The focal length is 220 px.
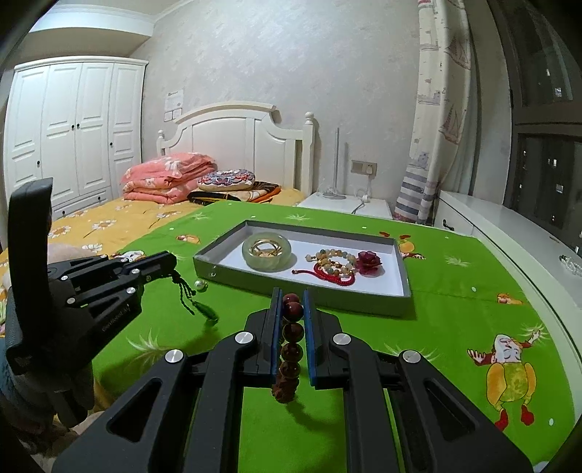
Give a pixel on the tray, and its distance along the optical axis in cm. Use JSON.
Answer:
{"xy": [402, 280], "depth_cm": 27.8}

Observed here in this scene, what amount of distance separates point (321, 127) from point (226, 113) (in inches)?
30.14

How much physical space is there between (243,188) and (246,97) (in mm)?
823

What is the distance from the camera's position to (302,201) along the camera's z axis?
1335 millimetres

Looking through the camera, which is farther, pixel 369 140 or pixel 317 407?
pixel 369 140

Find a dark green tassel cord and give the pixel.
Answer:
(189,295)

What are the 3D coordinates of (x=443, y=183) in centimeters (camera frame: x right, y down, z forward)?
(69.2, -25.9, 83.6)

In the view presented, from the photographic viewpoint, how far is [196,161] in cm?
152.7

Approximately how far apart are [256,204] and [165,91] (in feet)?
6.913

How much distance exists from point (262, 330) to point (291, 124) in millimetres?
1625

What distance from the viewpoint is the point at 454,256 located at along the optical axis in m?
0.382

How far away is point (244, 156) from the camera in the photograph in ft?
5.338

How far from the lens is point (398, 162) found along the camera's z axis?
1.325 meters

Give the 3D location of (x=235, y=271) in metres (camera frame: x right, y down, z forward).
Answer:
(-0.074, 0.041, 0.282)

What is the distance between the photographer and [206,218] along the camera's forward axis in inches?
21.72

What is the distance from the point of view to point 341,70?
1193 millimetres

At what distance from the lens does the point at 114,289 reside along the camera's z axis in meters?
0.113

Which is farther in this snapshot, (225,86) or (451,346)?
(225,86)

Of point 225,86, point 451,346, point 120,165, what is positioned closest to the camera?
point 451,346
